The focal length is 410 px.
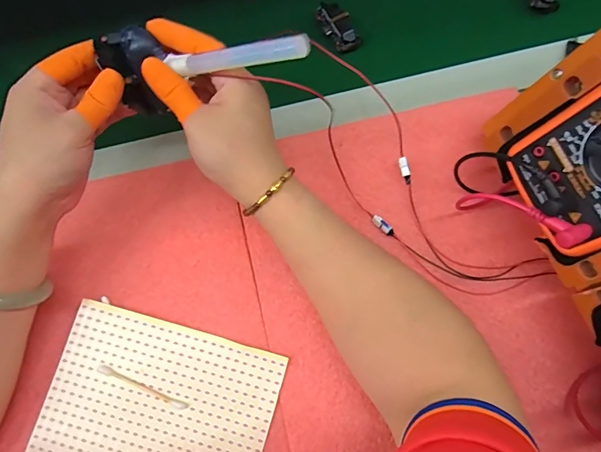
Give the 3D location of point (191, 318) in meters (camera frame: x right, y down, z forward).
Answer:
(-0.088, 0.075, 0.332)

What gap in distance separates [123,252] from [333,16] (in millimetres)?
288

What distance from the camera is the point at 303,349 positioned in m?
0.320

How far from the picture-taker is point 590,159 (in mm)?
241

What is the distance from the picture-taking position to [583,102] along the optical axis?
24.2cm

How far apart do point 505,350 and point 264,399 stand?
19.2cm

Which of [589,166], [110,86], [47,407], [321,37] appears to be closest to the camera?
[589,166]

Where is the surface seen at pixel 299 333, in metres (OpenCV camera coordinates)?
(-0.001, 0.085, 0.323)

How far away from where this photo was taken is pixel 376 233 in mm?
342

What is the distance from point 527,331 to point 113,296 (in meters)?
0.333

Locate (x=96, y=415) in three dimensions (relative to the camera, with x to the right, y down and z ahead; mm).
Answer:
(-154, 144, 311)

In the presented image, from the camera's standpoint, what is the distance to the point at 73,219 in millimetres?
351

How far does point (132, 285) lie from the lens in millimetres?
337

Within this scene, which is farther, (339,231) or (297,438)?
(297,438)

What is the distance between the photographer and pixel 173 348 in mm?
320

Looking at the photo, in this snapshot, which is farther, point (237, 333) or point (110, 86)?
point (237, 333)

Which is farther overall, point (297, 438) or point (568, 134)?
point (297, 438)

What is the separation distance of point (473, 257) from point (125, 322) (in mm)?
286

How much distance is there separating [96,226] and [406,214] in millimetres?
263

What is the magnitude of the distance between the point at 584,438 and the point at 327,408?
19.0cm

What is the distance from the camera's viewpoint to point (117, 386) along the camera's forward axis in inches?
12.36

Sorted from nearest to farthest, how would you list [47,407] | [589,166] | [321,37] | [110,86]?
1. [589,166]
2. [110,86]
3. [47,407]
4. [321,37]

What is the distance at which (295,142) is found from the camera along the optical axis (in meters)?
0.358
